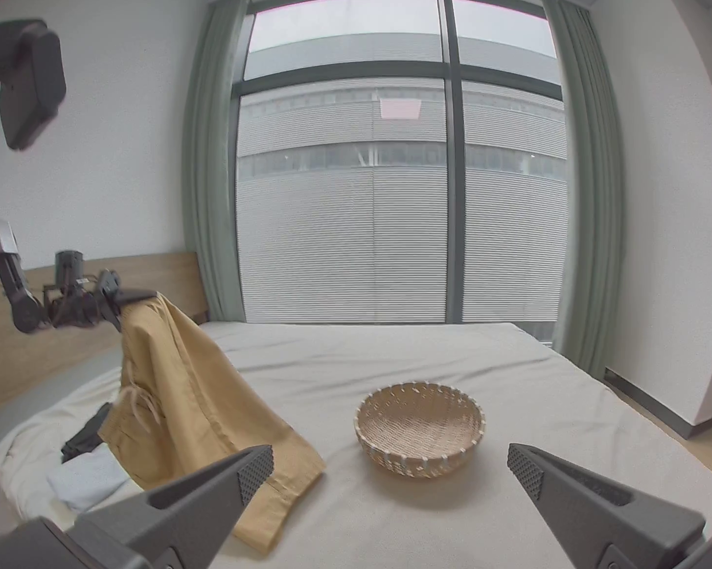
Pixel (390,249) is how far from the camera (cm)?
~156.0 cm

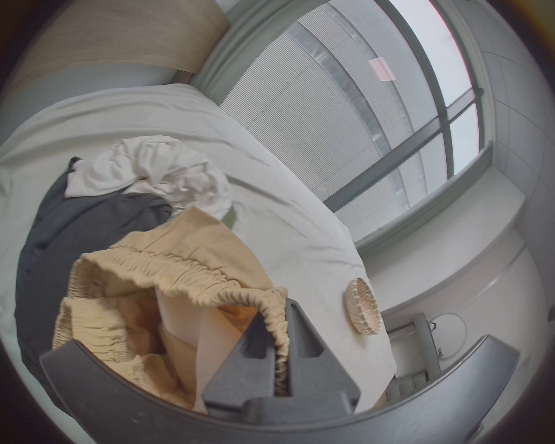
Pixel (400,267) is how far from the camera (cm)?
~157.4 cm

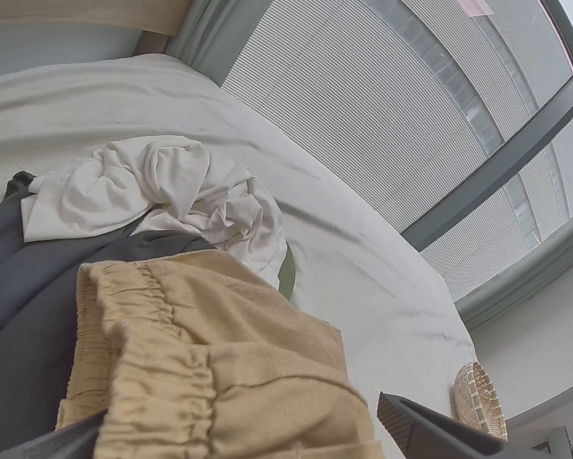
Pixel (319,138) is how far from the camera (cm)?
~119.1 cm

